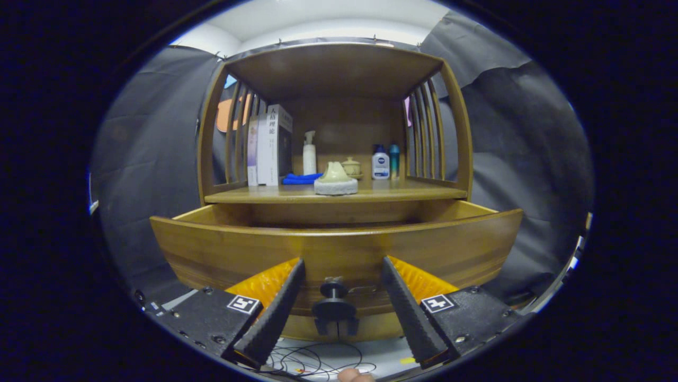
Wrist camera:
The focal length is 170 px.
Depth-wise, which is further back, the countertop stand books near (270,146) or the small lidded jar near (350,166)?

The farther one is the small lidded jar.

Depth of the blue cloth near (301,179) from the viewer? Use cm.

Approximately 46.6 centimetres.

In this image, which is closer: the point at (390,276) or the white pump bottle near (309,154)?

The point at (390,276) is the nearer one.

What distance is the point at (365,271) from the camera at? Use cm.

Its depth is about 14.1 centimetres.

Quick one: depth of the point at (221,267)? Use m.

I'd say 0.134 metres.

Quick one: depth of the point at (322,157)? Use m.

It's about 0.604 metres away.

